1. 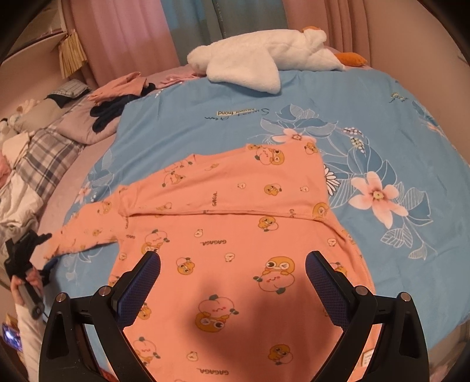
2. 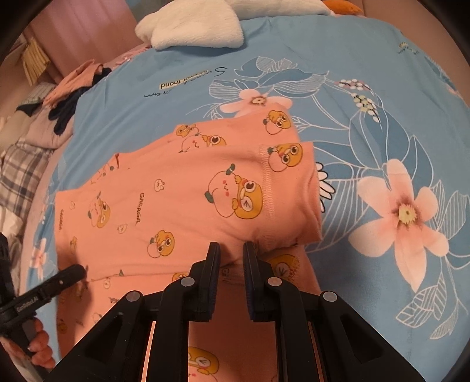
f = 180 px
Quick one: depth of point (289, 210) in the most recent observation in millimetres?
110
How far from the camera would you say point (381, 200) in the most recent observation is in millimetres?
104
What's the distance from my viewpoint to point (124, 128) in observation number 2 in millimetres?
274
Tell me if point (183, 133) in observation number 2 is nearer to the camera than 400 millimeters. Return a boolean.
true
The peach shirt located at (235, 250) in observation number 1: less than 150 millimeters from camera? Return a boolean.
false
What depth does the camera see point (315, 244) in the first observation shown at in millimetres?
196
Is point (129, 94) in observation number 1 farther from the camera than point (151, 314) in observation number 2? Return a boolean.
true
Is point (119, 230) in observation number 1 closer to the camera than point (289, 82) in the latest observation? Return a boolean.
false
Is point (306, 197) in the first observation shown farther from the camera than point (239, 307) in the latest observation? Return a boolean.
true
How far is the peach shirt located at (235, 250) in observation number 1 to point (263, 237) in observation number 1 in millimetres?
38
